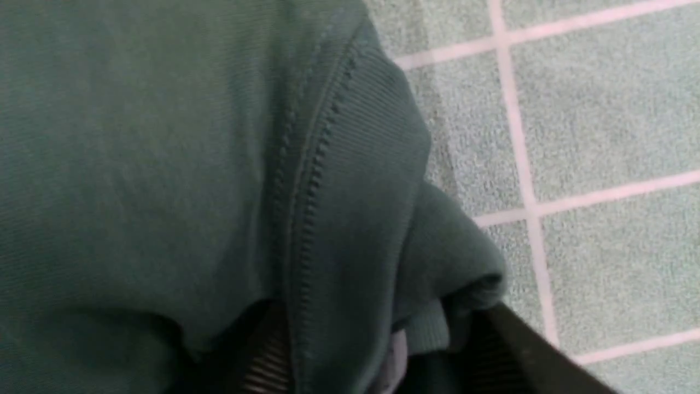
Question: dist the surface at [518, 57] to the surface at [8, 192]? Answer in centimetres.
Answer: 10.6 centimetres

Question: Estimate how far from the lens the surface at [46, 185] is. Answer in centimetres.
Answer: 9.6 centimetres

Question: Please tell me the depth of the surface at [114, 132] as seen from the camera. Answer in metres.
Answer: 0.097 metres

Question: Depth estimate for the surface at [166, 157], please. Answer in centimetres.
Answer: 9.8 centimetres

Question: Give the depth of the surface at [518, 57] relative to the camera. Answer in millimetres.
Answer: 106 millimetres

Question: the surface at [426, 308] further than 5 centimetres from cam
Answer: yes

